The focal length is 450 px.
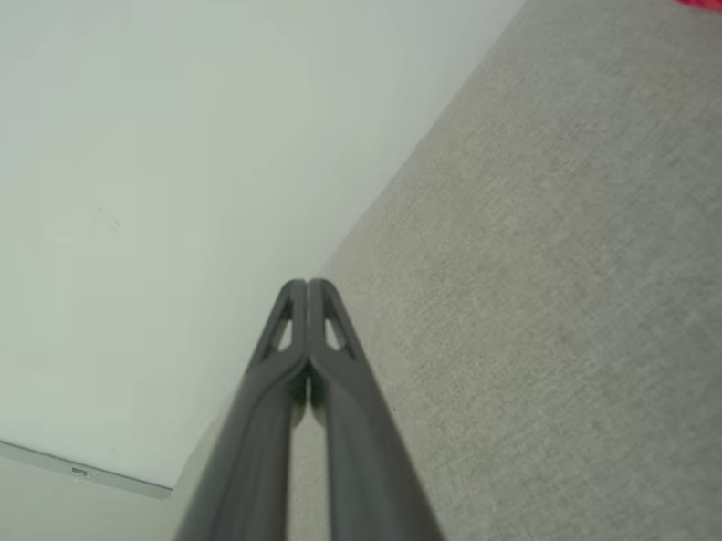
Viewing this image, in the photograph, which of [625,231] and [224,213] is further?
[224,213]

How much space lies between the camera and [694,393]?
0.504ft

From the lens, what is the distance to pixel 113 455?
0.980 meters

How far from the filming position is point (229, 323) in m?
0.766

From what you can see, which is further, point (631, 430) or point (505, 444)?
point (505, 444)

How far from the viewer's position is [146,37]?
0.497 metres

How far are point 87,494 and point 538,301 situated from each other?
1.194 meters

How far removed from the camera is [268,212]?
2.122 ft

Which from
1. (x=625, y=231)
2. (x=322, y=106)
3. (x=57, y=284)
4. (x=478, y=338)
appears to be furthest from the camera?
(x=57, y=284)

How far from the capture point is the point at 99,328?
75.2 centimetres

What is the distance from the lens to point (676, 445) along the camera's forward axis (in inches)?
5.97

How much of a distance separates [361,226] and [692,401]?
333 millimetres

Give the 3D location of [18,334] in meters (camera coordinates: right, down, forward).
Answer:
(-0.633, 0.119, 0.744)

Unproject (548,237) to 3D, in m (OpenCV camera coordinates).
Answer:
(0.090, -0.016, 0.227)

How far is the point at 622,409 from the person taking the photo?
0.169 m

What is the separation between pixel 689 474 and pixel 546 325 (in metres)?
0.076

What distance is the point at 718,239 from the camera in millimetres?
166

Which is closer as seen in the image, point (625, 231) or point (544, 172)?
point (625, 231)

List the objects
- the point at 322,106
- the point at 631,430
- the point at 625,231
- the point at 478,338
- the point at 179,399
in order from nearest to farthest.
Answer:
1. the point at 631,430
2. the point at 625,231
3. the point at 478,338
4. the point at 322,106
5. the point at 179,399

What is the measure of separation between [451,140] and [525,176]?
0.116 meters

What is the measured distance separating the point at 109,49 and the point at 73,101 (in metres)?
0.089

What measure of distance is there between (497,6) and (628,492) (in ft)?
1.733

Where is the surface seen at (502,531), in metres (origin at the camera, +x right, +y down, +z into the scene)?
(0.057, 0.106, 0.187)
